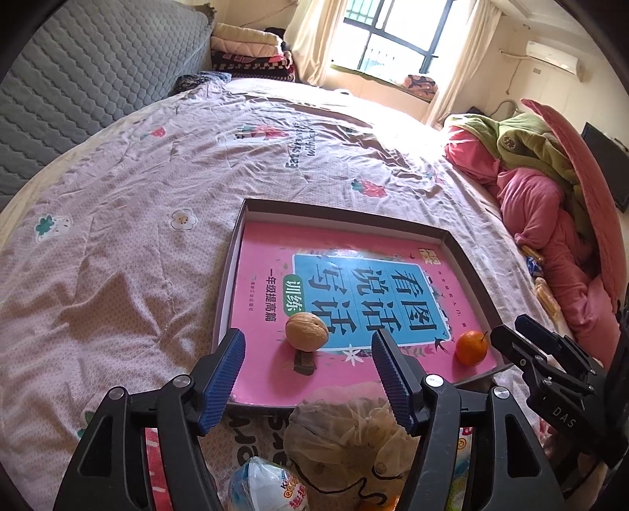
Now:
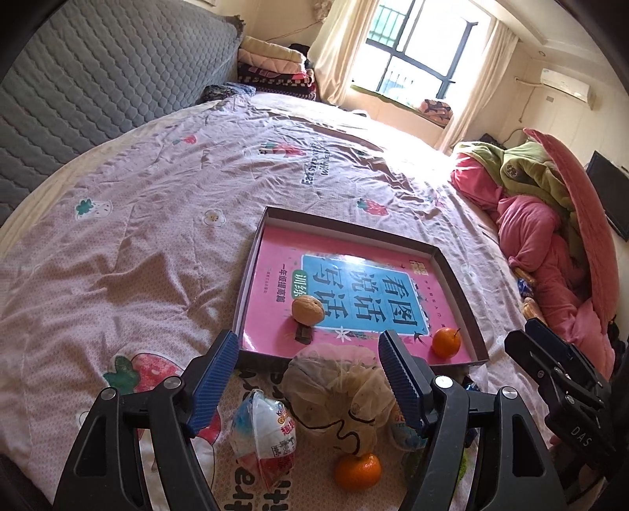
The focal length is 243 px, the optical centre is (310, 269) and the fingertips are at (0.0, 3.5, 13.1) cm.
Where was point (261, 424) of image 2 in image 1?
[263, 503]
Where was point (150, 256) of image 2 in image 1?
[110, 278]
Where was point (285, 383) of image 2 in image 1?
[287, 441]
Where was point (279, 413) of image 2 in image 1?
[284, 485]
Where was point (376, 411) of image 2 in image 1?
[404, 465]
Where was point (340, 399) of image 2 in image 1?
[360, 452]
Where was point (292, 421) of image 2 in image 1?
[302, 488]
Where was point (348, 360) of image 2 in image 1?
[364, 398]
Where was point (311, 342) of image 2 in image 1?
[314, 371]
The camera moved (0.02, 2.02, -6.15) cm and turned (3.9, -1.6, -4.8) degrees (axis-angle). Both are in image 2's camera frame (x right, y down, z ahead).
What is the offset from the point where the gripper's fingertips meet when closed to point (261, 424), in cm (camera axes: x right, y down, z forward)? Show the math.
Same point in image 1: (263, 503)
Lens distortion: too large to triangulate
Depth ≈ 13.2 cm
Right of the camera ≈ -3.2 cm
Down from the camera ≈ 10.0 cm
Offset = (right, down, depth) - fingertips = (-3.2, 10.0, 13.2) - (0.0, 3.5, 13.1) = (-3.2, 6.5, 0.1) cm
Would closing now pinch that exact spot? no
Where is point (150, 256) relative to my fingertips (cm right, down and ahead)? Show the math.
Same point in image 1: (110, 278)
Lens distortion: too large to triangulate
Depth ≈ 23.9 cm
Right of the camera ≈ -18.7 cm
Down from the camera ≈ -1.6 cm
Offset = (right, down, depth) - fingertips = (-18.7, -1.6, 23.9) - (0.0, 3.5, 13.1) = (-18.7, -5.1, 10.8) cm
Would closing now pinch that exact spot? no
